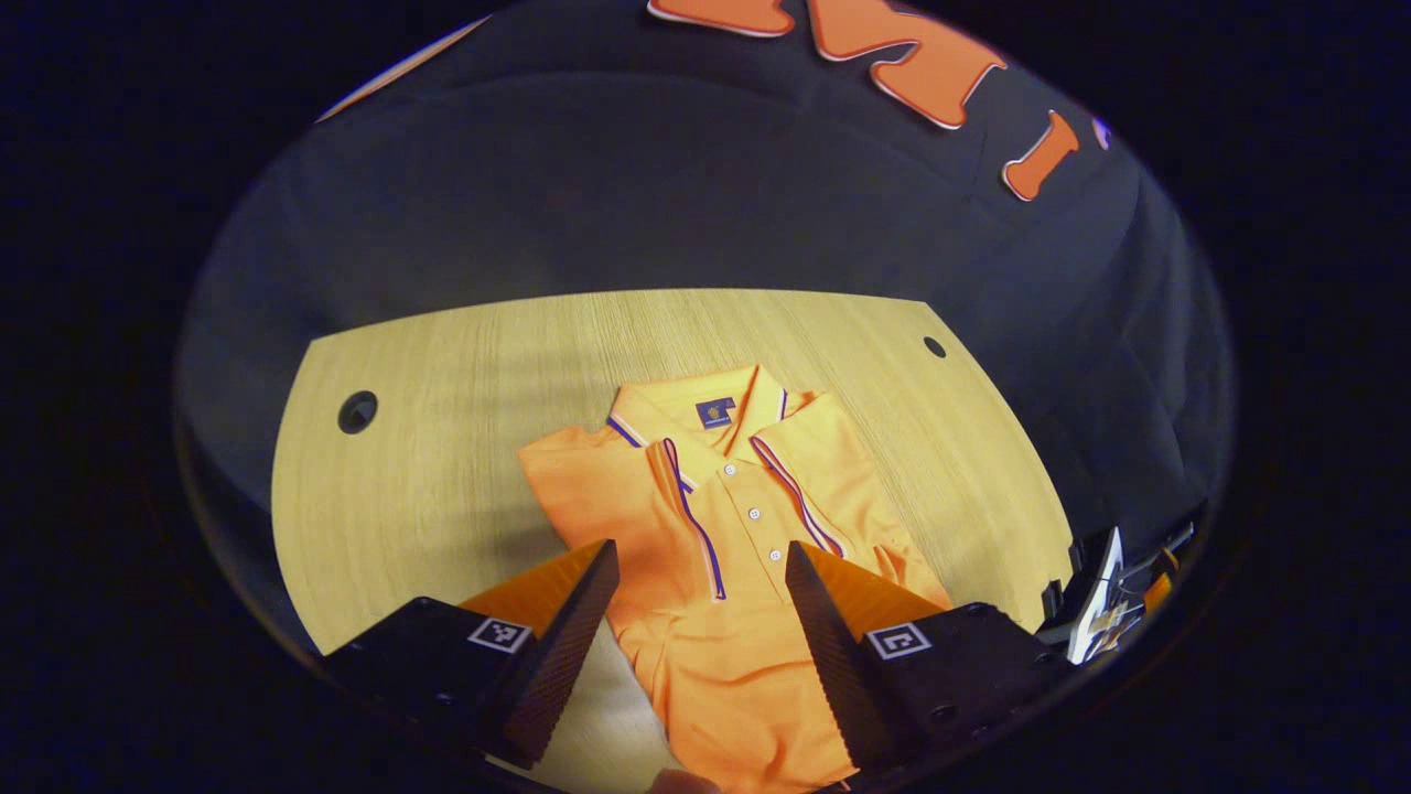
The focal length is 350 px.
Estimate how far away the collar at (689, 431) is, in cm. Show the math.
True size ≈ 14.2 cm
Opposite edges: (629, 441), (782, 418)
Apparent size = √((782 − 629)² + (441 − 418)²) = 155 px
Distance from the camera = focal length × true size / apparent size = 350 × 14.2 / 155 = 32.1 cm
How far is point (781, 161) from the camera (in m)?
0.28
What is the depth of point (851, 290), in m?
0.55
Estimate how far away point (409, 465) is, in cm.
22.0
